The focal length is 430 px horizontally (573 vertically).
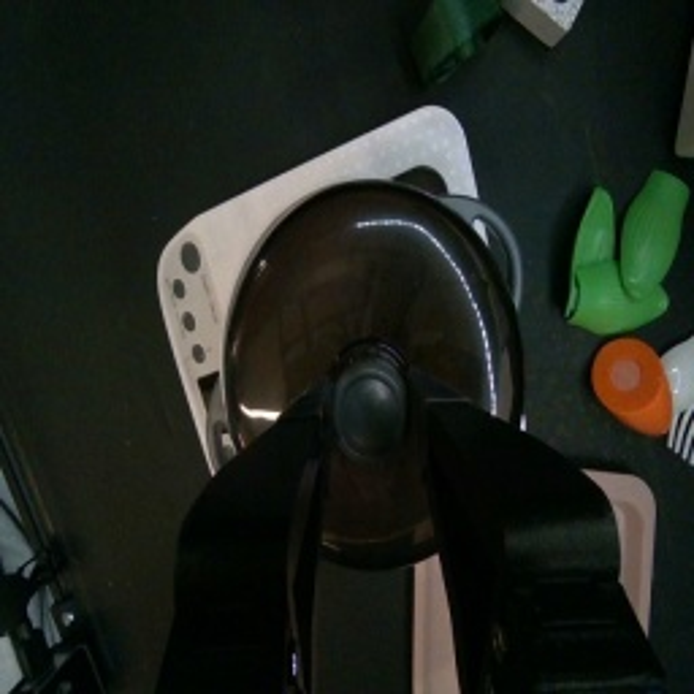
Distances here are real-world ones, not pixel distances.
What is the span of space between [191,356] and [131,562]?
131 mm

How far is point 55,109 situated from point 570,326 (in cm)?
34.6

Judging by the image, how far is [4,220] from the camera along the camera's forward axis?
276 millimetres

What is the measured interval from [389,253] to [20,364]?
11.10 inches

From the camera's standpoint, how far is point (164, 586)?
30.0 centimetres

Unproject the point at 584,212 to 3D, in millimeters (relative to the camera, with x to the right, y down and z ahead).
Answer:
(148, -63, 267)

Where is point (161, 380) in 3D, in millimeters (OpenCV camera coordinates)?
(-126, 18, 285)

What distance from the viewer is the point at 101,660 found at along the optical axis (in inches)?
12.08

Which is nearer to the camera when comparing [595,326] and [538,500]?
[538,500]

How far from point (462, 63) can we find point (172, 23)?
0.589 ft

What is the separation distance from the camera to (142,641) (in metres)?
0.30

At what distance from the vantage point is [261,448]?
3.79 inches

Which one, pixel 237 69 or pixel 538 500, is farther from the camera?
pixel 237 69

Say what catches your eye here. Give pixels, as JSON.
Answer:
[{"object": "pot lid", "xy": [378, 286]}]

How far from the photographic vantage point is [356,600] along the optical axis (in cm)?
29.7

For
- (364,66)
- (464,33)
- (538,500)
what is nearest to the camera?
(538,500)

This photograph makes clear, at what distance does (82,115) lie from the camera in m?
0.27

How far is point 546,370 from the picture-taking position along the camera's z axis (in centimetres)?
27.8
